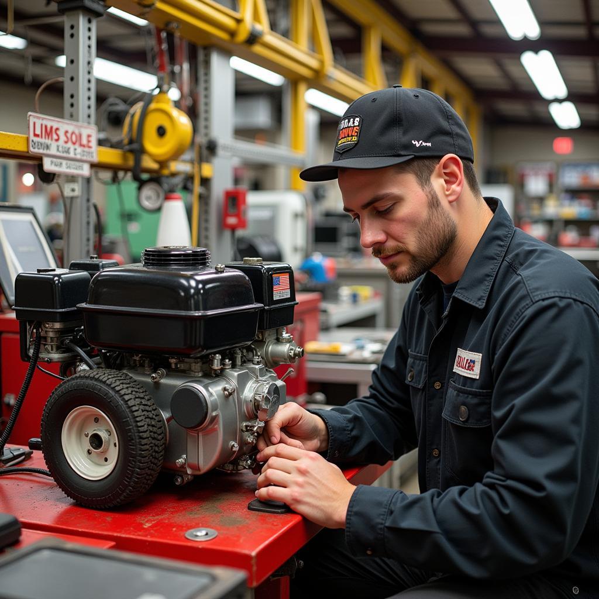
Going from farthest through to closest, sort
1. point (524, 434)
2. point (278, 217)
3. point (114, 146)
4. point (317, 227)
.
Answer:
point (317, 227) > point (278, 217) > point (114, 146) > point (524, 434)

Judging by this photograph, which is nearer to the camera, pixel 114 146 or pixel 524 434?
pixel 524 434

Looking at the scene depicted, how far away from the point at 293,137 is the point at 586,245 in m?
7.55

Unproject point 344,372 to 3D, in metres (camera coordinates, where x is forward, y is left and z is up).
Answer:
(2.77, -0.18, -0.29)

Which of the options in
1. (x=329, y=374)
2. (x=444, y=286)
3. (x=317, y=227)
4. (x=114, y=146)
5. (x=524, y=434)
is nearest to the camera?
(x=524, y=434)

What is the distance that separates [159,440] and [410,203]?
575 millimetres

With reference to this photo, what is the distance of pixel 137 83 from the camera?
7.72m

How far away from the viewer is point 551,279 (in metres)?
1.12

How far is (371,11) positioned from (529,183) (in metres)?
7.23

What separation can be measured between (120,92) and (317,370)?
7.79 metres

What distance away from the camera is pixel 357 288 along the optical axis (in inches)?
187

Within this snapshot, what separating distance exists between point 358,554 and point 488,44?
6421 mm

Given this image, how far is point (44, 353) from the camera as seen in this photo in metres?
1.27

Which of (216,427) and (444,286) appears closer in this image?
(216,427)

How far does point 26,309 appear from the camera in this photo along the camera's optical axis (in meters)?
1.26

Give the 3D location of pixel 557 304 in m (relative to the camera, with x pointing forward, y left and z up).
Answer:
(1.07, -0.39, -0.01)

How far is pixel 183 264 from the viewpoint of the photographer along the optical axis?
3.82 feet

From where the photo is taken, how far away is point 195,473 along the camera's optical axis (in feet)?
3.67

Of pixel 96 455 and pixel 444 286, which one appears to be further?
pixel 444 286

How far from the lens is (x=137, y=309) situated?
1098 mm

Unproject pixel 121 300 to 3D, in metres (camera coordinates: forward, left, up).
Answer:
(1.12, 0.28, 0.00)

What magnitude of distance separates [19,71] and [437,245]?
893 centimetres

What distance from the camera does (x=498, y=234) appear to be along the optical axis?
1.28 m
